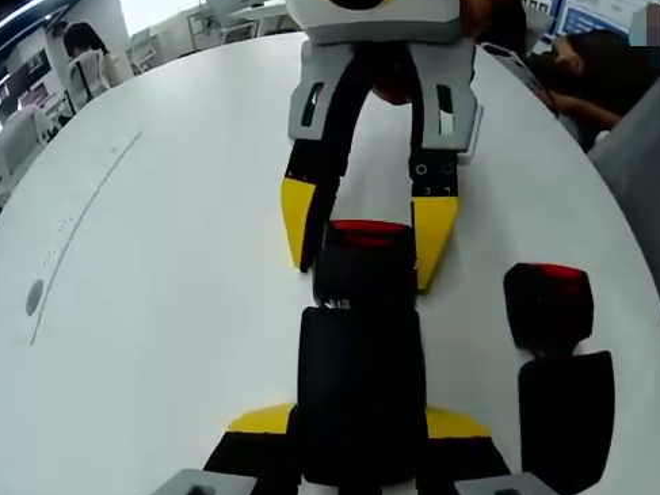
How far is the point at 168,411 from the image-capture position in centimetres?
11.9

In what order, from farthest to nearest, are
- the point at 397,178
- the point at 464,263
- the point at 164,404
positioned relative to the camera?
the point at 397,178, the point at 464,263, the point at 164,404

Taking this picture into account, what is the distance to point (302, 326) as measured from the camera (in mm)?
114

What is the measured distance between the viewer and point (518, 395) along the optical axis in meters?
0.11

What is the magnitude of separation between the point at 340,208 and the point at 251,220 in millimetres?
61

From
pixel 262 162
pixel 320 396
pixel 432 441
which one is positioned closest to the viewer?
pixel 432 441

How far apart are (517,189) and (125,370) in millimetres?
311

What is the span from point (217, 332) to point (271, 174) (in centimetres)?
12.6

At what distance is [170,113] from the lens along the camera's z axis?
0.33m

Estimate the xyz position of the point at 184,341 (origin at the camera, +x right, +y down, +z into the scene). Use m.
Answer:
(-0.084, 0.051, 0.143)

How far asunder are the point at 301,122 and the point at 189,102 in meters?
0.30

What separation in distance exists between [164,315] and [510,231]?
9.19 inches

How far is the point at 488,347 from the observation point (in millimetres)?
127

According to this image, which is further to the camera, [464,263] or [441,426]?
[464,263]

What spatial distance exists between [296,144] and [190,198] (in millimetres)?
113

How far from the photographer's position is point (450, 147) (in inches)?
4.75

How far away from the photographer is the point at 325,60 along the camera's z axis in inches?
5.36

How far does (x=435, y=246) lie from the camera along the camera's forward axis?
0.13 meters

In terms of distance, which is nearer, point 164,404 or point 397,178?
point 164,404

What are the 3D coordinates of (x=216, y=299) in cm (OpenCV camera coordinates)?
(-6.7, 2.9, 15.7)

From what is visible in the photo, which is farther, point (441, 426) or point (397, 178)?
point (397, 178)

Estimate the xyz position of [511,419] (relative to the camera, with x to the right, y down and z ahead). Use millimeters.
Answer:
(90, 85, 103)

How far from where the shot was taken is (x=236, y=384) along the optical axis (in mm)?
128
